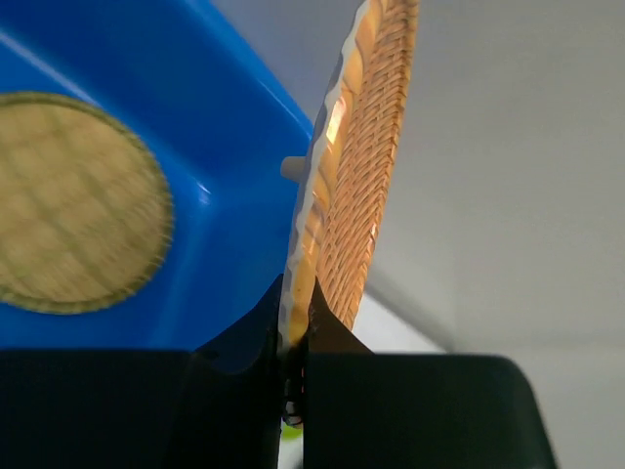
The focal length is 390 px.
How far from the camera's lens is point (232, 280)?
35.9 centimetres

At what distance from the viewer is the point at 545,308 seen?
2.204 feet

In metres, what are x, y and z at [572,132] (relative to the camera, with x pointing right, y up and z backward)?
(0.244, 0.099, -0.356)

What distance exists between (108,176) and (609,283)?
681mm

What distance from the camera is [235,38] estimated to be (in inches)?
12.32

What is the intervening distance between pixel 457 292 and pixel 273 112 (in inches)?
19.06

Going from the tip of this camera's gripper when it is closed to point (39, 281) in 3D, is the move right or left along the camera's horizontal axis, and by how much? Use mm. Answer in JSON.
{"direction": "left", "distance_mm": 189}

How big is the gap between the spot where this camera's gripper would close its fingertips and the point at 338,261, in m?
0.04

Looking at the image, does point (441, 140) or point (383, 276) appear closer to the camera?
point (441, 140)

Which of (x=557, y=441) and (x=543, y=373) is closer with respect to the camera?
(x=557, y=441)

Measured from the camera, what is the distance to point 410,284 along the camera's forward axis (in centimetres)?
67.9

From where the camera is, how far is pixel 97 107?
0.33 metres

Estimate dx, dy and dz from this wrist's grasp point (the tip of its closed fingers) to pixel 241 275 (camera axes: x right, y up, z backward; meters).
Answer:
(-0.060, -0.018, -0.207)

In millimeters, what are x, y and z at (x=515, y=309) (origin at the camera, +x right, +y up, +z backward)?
(370, -130, -695)

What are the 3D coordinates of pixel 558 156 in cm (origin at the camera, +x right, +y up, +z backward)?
(24.8, 8.2, -38.3)

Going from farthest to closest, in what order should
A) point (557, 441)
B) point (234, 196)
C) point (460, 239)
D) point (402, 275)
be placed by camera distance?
1. point (557, 441)
2. point (402, 275)
3. point (460, 239)
4. point (234, 196)

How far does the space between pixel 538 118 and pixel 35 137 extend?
0.42 metres

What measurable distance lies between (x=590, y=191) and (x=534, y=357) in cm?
62.2

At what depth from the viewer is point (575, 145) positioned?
1.205 ft

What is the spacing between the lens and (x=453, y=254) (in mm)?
570

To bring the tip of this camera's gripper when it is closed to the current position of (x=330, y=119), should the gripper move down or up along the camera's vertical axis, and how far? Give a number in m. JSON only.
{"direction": "up", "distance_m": 0.044}

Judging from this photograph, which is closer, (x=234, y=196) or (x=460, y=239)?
(x=234, y=196)

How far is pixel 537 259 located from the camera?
546 millimetres

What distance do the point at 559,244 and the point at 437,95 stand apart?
30.4 centimetres

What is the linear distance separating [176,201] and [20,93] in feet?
0.51

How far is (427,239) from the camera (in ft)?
1.80

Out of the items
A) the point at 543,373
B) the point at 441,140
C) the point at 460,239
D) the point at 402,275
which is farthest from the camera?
the point at 543,373
